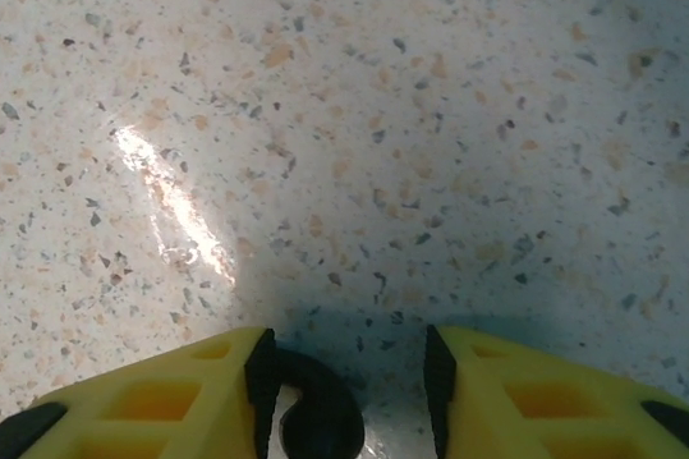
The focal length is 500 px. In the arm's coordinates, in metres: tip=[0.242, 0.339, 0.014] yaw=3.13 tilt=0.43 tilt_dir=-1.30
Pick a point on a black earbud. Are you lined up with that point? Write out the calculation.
Black earbud: pixel (313, 431)
Where the gripper would land: (350, 342)
Gap right in the image ~ -0.007 m
Gap up in the image ~ -0.015 m
Image right, in the arm's axes = (cos(yaw), sin(yaw)) = (cos(3.13), sin(3.13)) = (-1.000, 0.012)
Image up, in the arm's axes = (-sin(yaw), cos(yaw)) = (-0.012, -1.000)
Move = gap right * image right + gap up * image up = -0.007 * (-1.000, 0.012) + (-0.015) * (-0.012, -1.000) = (0.007, 0.015) m
New position = tip + move = (0.242, 0.339) + (0.007, 0.015) = (0.249, 0.354) m
Distance to move = sqrt(0.007**2 + 0.015**2) = 0.017 m
Lined up (within 0.02 m)? 0.017 < 0.02, so yes
